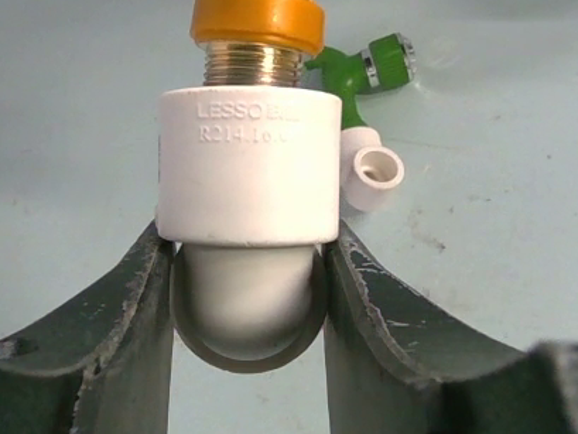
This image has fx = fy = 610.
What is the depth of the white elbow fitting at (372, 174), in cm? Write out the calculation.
Real span ≈ 5.6 cm
Edge pixels: (372, 129), (372, 209)
Span in pixels = 209 − 129 = 80 px
Distance from the camera = focal length × real span ÷ span in pixels = 610 × 5.6 ÷ 80 = 42.7 cm
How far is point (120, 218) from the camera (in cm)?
48.4
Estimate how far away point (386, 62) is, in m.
0.443
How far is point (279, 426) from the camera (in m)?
0.372
